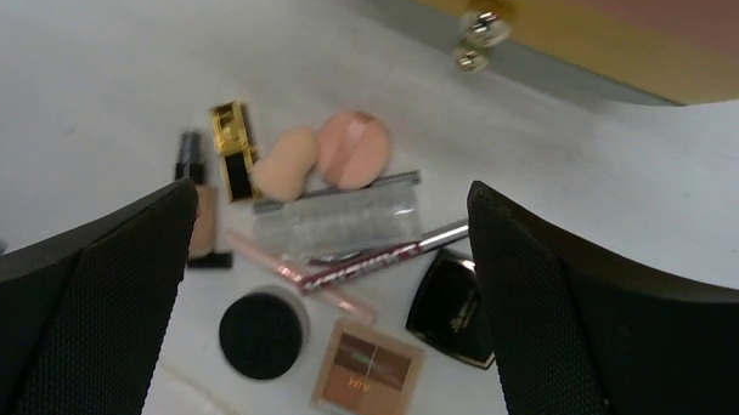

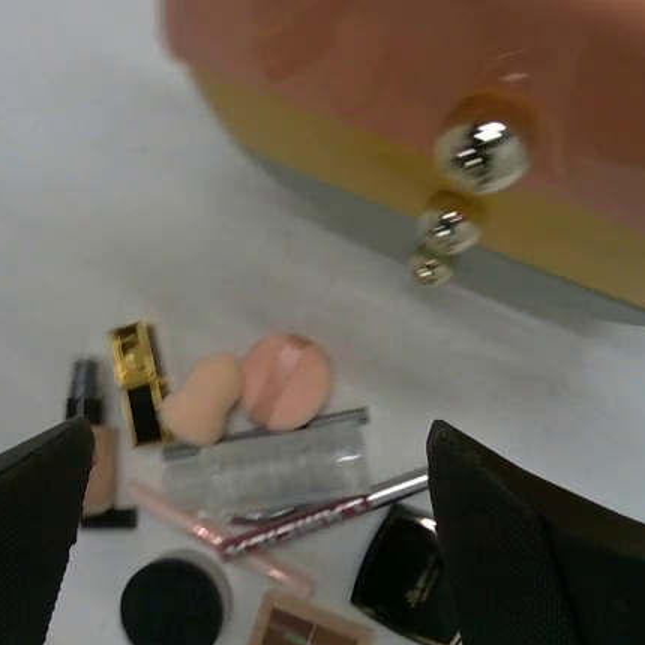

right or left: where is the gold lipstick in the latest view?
left

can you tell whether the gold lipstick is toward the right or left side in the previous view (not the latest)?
left

